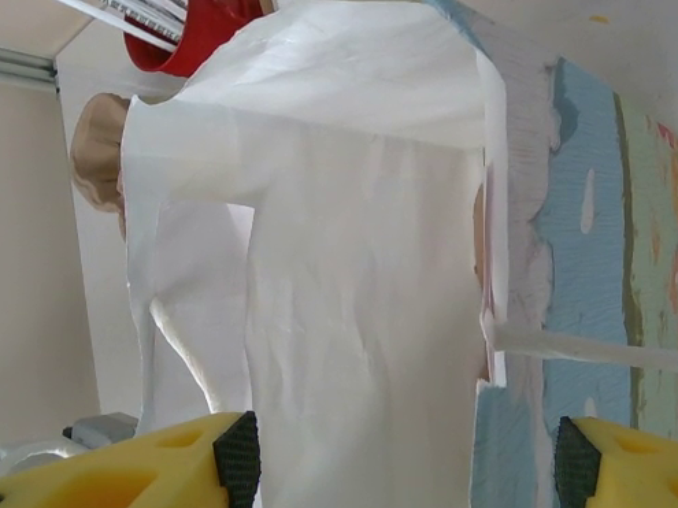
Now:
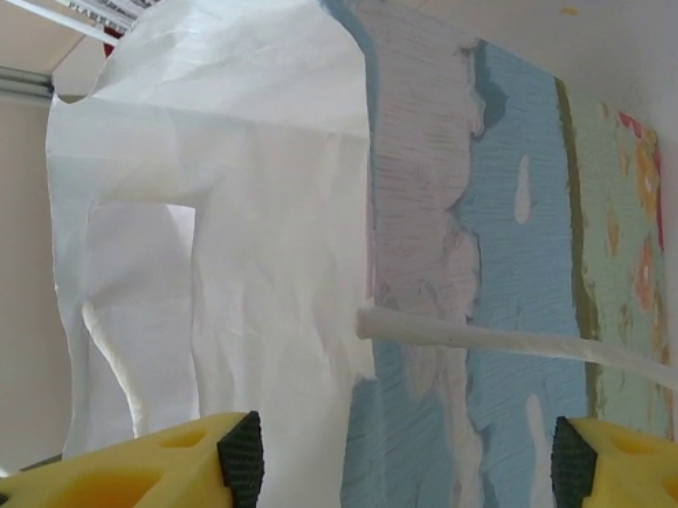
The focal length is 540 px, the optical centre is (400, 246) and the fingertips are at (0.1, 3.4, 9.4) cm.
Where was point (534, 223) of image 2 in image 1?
[596, 233]
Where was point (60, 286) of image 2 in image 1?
[132, 283]
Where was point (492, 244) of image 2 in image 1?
[562, 254]
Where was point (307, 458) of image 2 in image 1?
[348, 453]
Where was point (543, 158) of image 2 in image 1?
[604, 170]
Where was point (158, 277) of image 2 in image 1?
[217, 275]
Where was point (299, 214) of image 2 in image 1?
[345, 214]
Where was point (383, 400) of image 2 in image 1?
[496, 406]
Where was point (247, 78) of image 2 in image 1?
[319, 84]
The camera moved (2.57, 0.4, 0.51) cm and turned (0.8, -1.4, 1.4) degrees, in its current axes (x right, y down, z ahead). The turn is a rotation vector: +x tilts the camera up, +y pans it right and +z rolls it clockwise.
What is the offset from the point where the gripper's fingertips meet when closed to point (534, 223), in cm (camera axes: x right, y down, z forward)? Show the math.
Same point in image 1: (596, 233)
Lens distortion: small
Without the rotation = (596, 233) rotated by (-0.8, 1.4, -1.4) degrees = (611, 235)
Disparity in x = 611 - 534 = 77 px
Pixels from centre = 611 - 400 = 211 px
Depth = (focal length × move right - pixels from centre × move ahead) / disparity = (540 × 2.57 - 211 × 0.51) / 77 = (1387.8 - 107.61) / 77 = 1280.19 / 77 = 16.6 cm
Right of the camera = (x - centre x) × depth / focal length = (534 - 400) × 16.6 / 540 = 4.1 cm
Down from the camera = (y - centre y) × depth / focal length = (223 - 246) × 16.6 / 540 = -0.7 cm
From the fingertips = (right, down, depth) - fingertips = (4.1, -0.7, 16.6) - (0.1, 3.4, 9.4) = (4.0, -4.1, 7.2) cm
Between the fingers? no
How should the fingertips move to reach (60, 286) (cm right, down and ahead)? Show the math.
Same point in image 1: (132, 283)
Lens distortion: small
Without the rotation = (132, 283) rotated by (-0.8, 1.4, -1.4) degrees = (149, 296)
Disparity in x = 149 - 60 = 89 px
Pixels from centre = 149 - 400 = -251 px
Depth = (focal length × move right - pixels from centre × move ahead) / disparity = (540 × 2.57 - (-251) × 0.51) / 89 = (1387.8 - (-128.01)) / 89 = 1515.81 / 89 = 17.0 cm
Right of the camera = (x - centre x) × depth / focal length = (60 - 400) × 17.0 / 540 = -10.7 cm
Down from the camera = (y - centre y) × depth / focal length = (286 - 246) × 17.0 / 540 = 1.3 cm
From the fingertips = (right, down, depth) - fingertips = (-10.7, 1.3, 17.0) - (0.1, 3.4, 9.4) = (-10.8, -2.1, 7.6) cm
Between the fingers? no
